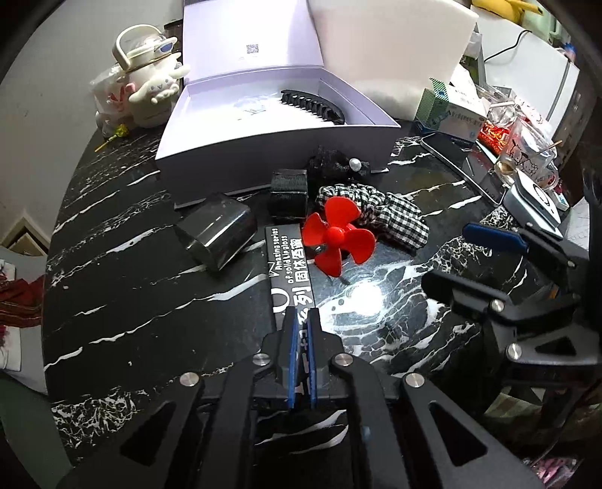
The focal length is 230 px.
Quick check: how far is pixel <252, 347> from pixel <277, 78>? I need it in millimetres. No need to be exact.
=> 372mm
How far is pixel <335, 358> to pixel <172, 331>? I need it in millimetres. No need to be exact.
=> 121mm
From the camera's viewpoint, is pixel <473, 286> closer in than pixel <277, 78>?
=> yep
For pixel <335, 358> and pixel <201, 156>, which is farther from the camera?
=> pixel <201, 156>
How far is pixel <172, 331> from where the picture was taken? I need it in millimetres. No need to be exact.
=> 139mm
